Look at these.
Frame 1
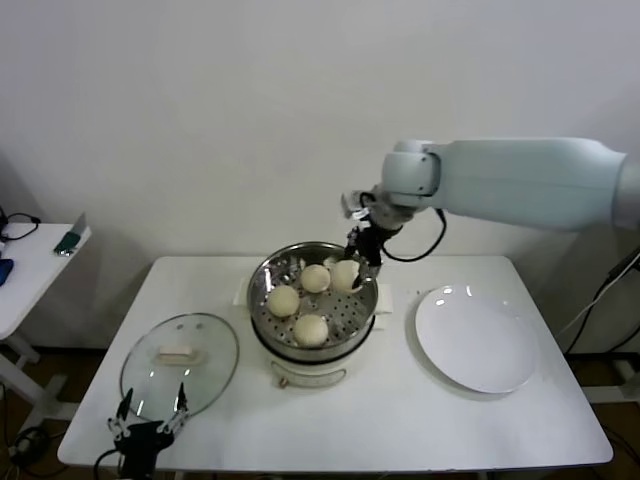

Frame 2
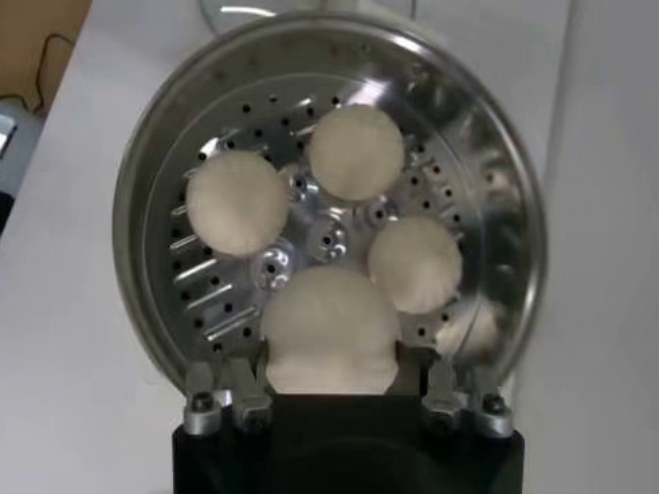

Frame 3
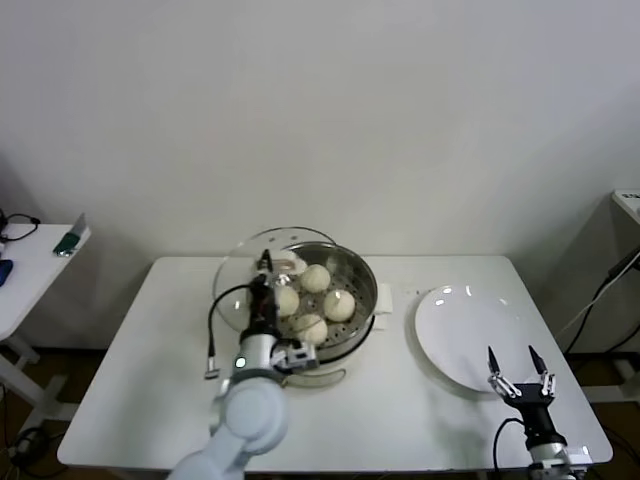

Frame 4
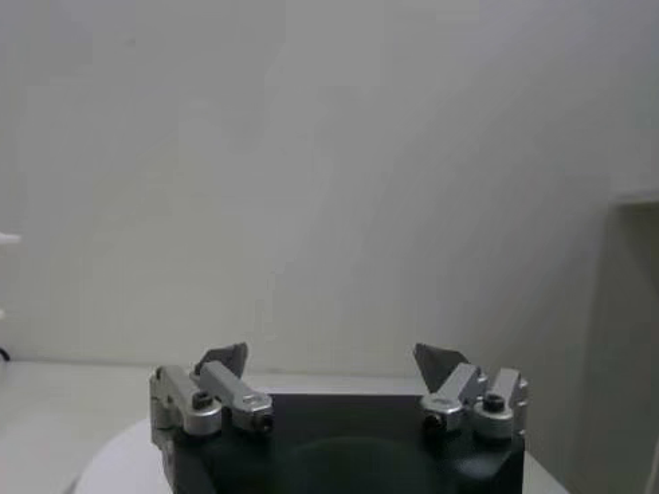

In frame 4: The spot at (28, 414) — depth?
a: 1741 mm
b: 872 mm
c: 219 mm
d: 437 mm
d

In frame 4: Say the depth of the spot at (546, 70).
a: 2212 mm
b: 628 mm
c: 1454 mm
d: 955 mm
b

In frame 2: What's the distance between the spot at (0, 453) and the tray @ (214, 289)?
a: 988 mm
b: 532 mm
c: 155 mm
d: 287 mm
d

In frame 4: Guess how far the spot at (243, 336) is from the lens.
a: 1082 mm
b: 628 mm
b

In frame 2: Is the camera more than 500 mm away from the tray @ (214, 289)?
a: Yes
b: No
b

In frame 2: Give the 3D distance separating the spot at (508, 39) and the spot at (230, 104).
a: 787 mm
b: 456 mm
b

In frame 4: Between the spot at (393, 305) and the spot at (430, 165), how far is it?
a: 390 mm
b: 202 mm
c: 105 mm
b

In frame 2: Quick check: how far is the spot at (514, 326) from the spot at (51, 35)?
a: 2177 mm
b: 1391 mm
b

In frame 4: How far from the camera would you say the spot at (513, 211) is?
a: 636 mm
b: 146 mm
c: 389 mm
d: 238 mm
a

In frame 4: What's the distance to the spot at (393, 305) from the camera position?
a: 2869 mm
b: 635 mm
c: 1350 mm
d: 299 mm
b

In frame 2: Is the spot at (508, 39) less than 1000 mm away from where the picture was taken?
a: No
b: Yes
b

